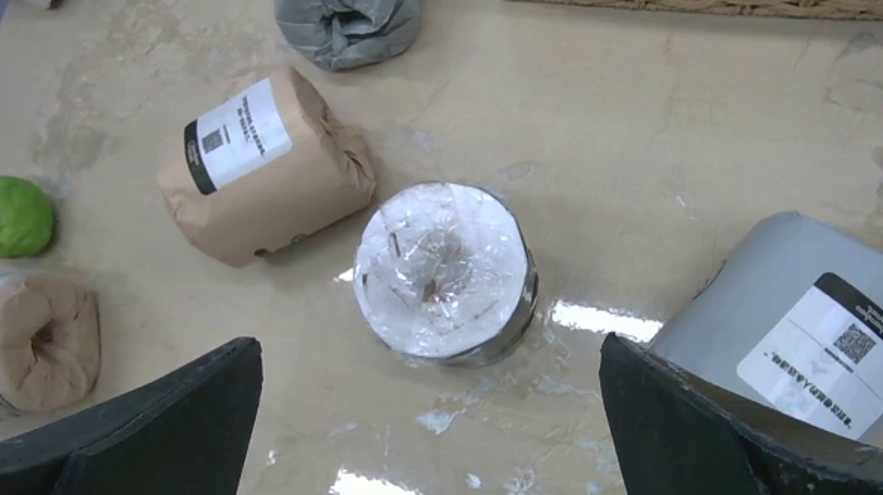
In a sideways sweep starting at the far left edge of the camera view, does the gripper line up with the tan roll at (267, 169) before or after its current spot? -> before
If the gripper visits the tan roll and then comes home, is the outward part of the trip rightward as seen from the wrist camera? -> no
